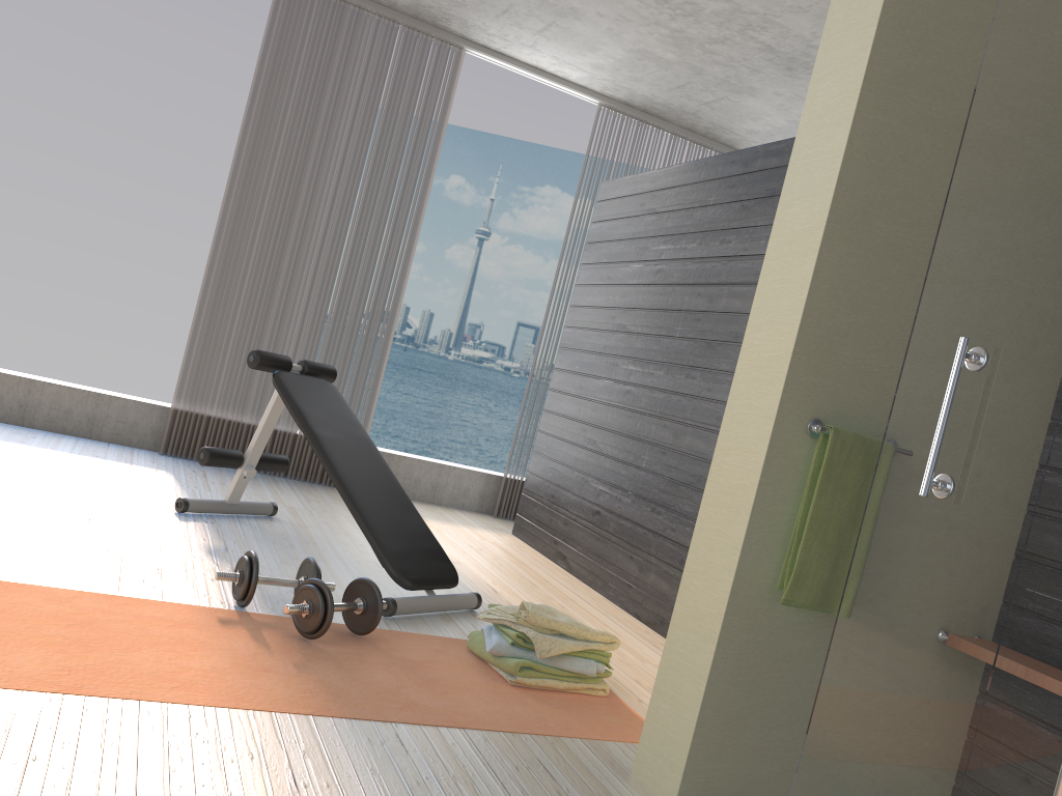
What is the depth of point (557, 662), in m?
2.927
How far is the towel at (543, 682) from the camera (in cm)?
294.4
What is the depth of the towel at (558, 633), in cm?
298.3
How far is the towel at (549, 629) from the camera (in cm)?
295.7
